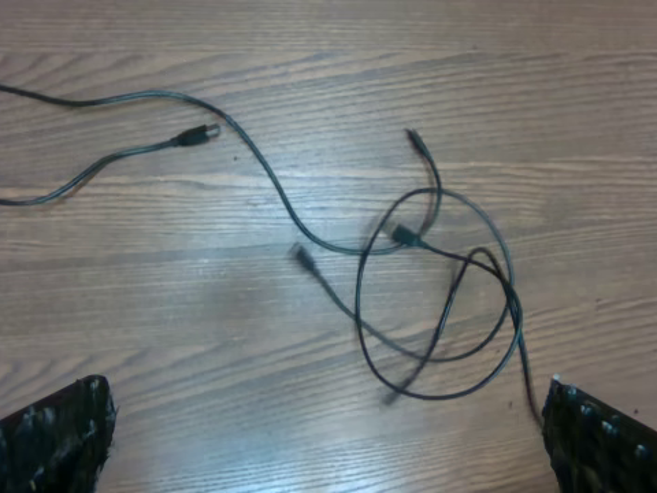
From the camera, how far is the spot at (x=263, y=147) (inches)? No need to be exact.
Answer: ~17in.
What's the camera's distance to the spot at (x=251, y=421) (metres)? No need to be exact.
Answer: ~0.43m.
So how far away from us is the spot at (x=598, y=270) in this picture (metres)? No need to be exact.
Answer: ~0.49m.
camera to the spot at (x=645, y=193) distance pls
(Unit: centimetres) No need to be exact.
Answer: ~50cm.
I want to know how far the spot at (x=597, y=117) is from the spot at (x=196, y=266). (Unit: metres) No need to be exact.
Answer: ~0.47m.
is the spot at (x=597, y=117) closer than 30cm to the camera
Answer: No.
